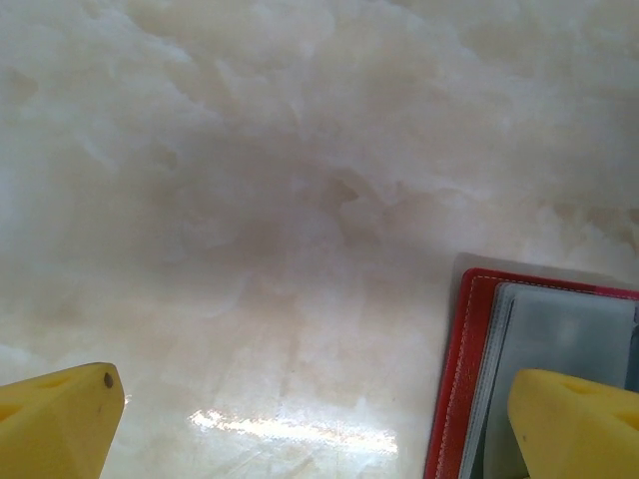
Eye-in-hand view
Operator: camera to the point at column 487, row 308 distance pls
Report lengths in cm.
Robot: 15.6 centimetres.
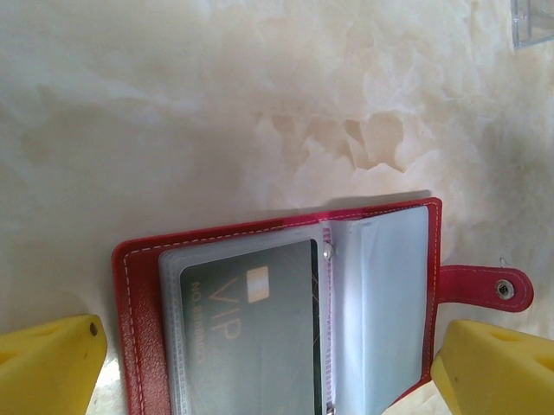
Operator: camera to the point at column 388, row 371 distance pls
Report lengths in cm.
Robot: 15.8 centimetres.
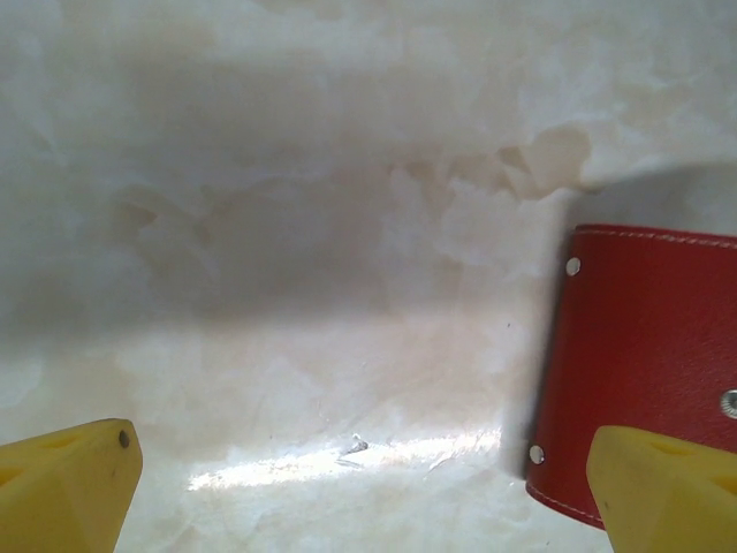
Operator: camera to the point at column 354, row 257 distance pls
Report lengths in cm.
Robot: 15.9 centimetres.
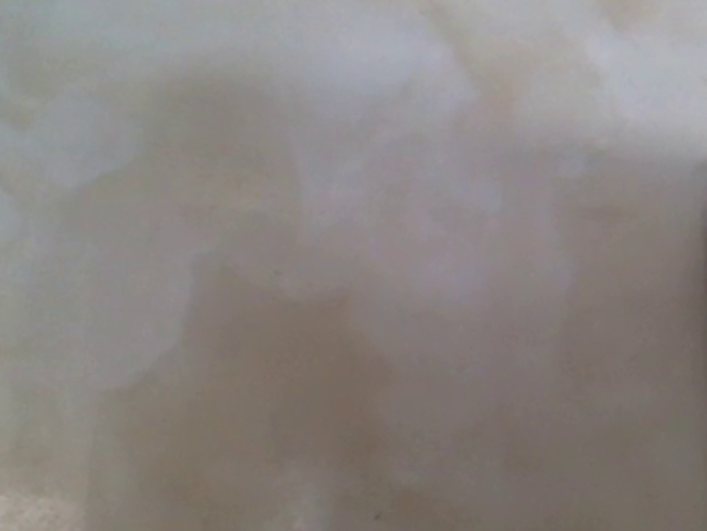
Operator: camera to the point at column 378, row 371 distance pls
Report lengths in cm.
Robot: 9.4 centimetres.
